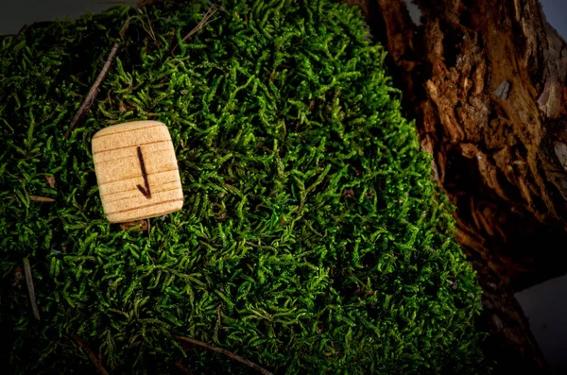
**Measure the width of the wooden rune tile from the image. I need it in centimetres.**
1.9 centimeters

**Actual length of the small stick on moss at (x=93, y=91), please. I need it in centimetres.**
2.9 centimeters

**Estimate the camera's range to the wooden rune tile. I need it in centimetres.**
11.0 centimeters

